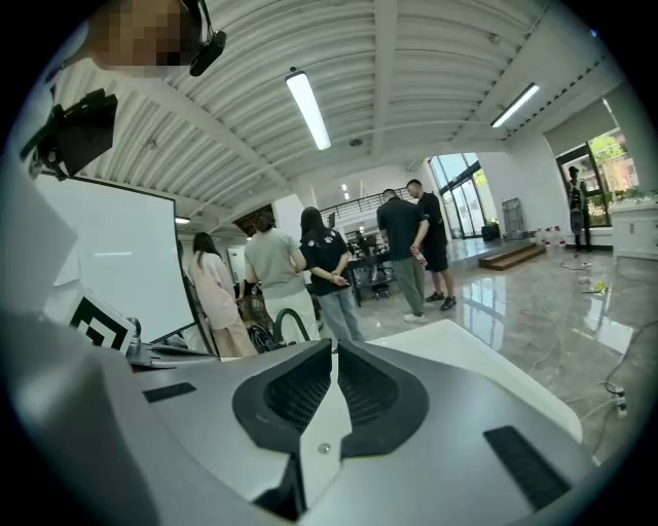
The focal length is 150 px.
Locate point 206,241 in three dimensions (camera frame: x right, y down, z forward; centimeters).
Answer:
(-112.9, -19.2, 113.3)

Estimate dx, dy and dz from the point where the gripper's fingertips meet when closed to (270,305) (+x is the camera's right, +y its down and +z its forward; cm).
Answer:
(-52.6, 30.1, 112.2)

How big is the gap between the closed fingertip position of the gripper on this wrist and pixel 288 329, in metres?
1.362

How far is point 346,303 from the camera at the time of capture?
4.638 ft

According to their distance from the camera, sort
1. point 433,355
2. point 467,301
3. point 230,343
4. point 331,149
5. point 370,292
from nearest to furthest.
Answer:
point 433,355 < point 230,343 < point 467,301 < point 331,149 < point 370,292

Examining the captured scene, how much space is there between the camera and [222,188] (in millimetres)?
2409

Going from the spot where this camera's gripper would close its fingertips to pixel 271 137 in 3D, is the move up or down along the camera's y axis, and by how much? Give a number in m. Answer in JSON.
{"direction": "up", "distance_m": 1.795}

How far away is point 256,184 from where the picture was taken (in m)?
2.742

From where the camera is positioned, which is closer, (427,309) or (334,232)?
(334,232)

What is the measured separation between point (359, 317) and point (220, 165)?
3.198 metres

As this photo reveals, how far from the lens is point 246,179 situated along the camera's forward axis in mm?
2189

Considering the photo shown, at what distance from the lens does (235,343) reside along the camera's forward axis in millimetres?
1196

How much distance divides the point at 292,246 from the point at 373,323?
4.891ft

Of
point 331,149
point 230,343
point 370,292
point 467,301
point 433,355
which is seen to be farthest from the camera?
point 370,292

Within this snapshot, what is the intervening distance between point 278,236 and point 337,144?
2.185 metres

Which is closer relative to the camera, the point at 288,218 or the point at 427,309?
the point at 427,309

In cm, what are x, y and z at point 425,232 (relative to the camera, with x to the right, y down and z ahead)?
(94.5, -32.3, 146.3)

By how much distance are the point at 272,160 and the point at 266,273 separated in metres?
2.150

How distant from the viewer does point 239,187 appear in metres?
2.612

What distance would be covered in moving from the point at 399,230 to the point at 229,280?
1.661 meters

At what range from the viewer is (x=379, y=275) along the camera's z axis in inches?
114.47

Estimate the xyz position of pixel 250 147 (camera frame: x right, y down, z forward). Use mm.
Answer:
(-1182, -1644, 1726)

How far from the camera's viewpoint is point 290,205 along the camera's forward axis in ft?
11.355

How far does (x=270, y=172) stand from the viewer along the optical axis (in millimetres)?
2321

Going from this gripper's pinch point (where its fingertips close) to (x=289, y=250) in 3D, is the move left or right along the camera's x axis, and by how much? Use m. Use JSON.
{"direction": "left", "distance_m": 0.344}

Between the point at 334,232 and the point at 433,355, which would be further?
the point at 334,232

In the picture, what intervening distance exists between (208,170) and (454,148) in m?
4.702
